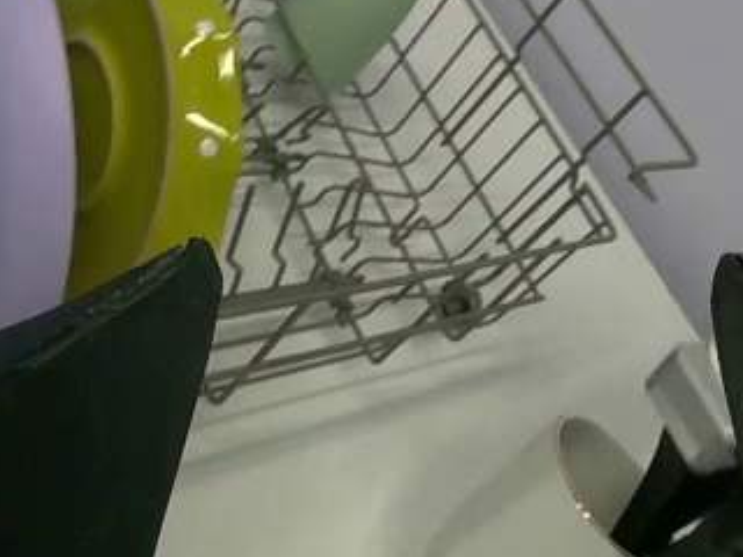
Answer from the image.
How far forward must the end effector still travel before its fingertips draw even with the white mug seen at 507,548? Looks like 5.6 centimetres.
